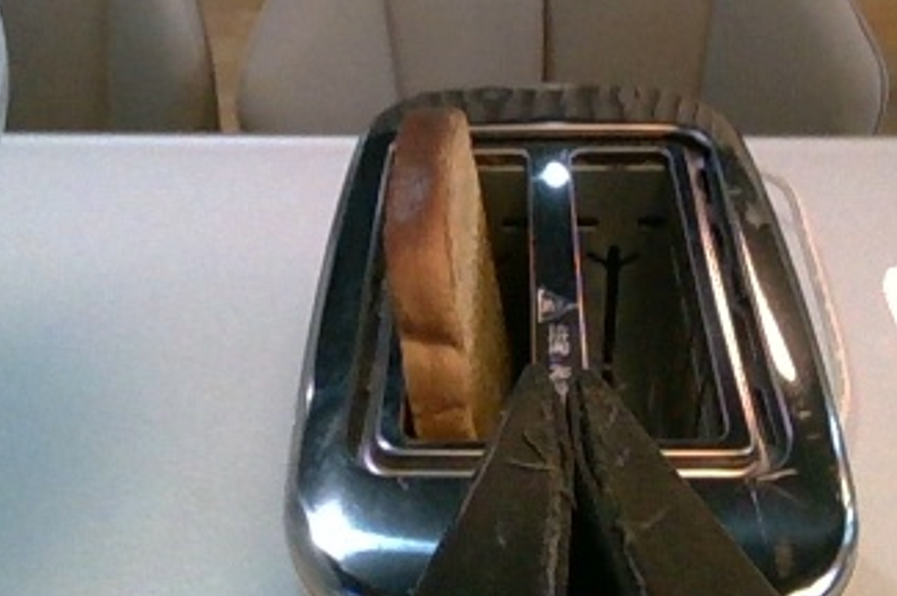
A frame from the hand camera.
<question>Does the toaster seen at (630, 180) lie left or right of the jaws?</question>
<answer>The toaster seen at (630, 180)? right.</answer>
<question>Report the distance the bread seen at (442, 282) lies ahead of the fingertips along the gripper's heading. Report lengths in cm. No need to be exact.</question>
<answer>Roughly 16 cm ahead of the tips.</answer>
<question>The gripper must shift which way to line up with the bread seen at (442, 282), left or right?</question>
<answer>Confirmed: left.</answer>
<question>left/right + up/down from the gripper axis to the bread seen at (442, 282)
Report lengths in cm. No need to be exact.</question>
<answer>Move 2 cm left and 11 cm down.</answer>
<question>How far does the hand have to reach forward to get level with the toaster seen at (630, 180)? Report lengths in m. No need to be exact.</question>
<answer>Estimated 0.28 m.</answer>
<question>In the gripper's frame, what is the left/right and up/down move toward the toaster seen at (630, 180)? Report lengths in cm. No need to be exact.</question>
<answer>You'd move 5 cm right and 14 cm down.</answer>
